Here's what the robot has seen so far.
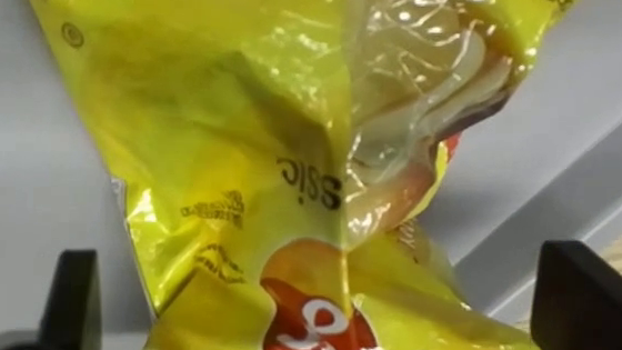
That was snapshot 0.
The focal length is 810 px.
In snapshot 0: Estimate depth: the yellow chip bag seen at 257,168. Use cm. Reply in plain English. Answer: Along the camera's viewing axis, the yellow chip bag seen at 257,168 is 20.0cm out.
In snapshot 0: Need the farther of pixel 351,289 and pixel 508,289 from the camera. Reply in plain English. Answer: Out of pixel 351,289 and pixel 508,289, the one further from the camera is pixel 508,289.
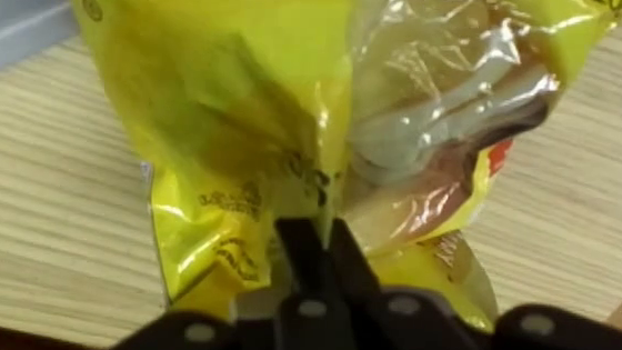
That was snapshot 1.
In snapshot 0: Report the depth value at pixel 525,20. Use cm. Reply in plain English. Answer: Judging by eye, pixel 525,20 is 19.8cm from the camera.
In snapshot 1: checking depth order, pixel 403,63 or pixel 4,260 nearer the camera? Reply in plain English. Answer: Looking at pixel 403,63 and pixel 4,260, the camera sits closer to pixel 403,63.
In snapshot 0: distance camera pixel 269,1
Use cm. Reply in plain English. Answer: The image puts pixel 269,1 at a depth of 18.5cm.
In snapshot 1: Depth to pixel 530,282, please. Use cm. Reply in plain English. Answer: The z-distance from the camera to pixel 530,282 is 34.7cm.
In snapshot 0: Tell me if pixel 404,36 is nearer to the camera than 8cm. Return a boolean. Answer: False
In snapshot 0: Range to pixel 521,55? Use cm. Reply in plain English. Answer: From where the picture was taken, pixel 521,55 is about 20.0cm away.
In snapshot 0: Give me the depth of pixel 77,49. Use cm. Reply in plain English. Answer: Looking through the camera, pixel 77,49 is about 19.3cm away.
